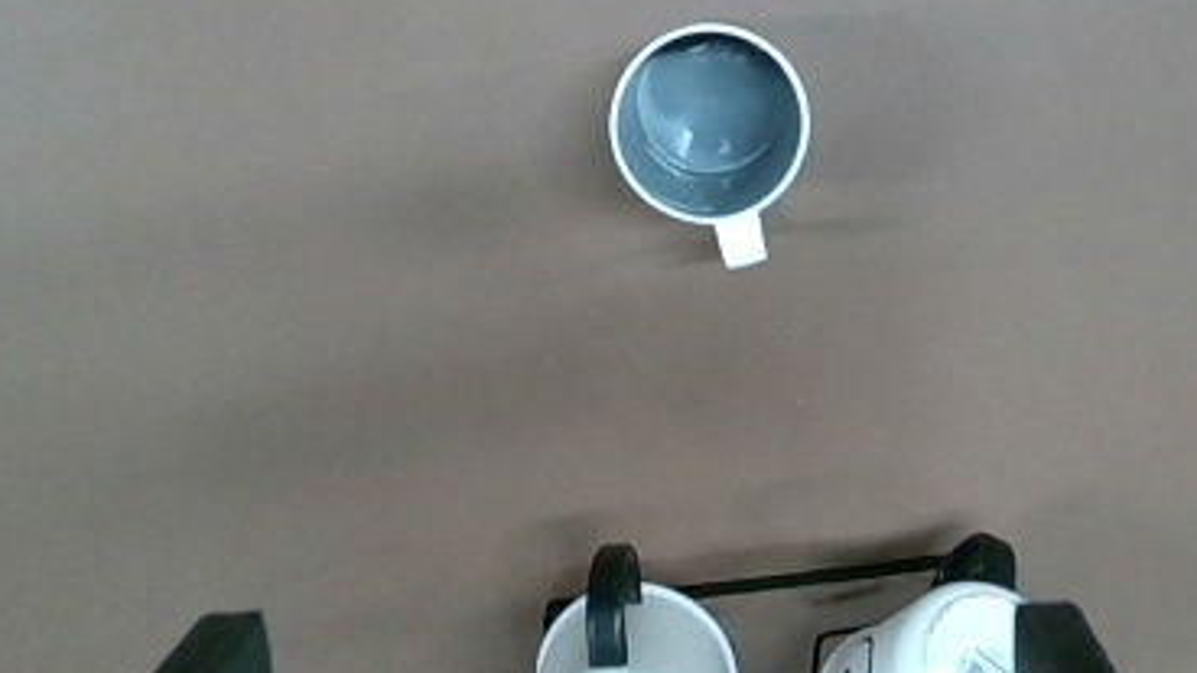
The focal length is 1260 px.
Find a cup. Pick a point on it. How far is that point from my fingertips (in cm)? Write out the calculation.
Where the fingertips would meet: pixel (644, 628), depth ≈ 16.4 cm
Cup: pixel (707, 108), depth ≈ 60.9 cm
Ahead = object depth - fingertip depth = 60.9 - 16.4 = 44.5 cm
Right of the fingertips ≈ 0.1 cm
Down from the fingertips ≈ -9.0 cm
Straight-line distance = √(ahead² + right² + down²) = √(44.5² + 0.1² + (-9.0)²) = 45.4 cm
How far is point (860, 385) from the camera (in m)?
0.636
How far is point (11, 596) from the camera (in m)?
0.660
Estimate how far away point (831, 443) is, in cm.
64.2
